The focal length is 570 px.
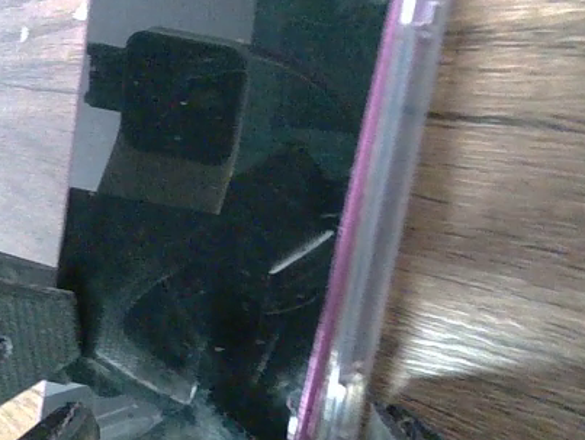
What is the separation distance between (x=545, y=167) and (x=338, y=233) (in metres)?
0.031

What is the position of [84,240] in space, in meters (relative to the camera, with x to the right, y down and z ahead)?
(-0.048, 0.005, 0.125)

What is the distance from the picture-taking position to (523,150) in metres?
0.084

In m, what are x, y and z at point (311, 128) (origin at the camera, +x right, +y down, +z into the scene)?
(0.003, -0.015, 0.095)

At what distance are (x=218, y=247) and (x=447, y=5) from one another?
0.182 ft

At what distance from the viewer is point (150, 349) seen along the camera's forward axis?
11.6 cm

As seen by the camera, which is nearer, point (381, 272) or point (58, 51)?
point (381, 272)

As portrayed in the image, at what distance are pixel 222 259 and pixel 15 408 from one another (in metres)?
0.130

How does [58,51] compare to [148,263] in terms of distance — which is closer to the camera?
[148,263]

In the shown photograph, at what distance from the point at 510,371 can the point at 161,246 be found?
0.218 ft

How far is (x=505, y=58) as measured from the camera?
0.086m

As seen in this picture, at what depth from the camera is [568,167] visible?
0.266ft

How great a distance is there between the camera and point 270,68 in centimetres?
9.8

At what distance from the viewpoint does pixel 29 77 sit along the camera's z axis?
169 millimetres

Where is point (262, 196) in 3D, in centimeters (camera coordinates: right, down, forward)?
(-0.6, -0.4, 10.1)

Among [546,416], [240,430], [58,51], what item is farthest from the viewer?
[58,51]

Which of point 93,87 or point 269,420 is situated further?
point 93,87

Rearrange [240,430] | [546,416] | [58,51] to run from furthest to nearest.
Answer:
[58,51] → [240,430] → [546,416]

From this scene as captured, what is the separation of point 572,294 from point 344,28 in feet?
0.167

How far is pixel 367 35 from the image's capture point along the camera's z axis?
89 millimetres

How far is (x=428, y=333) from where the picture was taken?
3.69 inches

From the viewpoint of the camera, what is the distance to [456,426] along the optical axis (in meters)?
0.092

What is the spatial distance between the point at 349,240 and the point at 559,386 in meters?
0.036
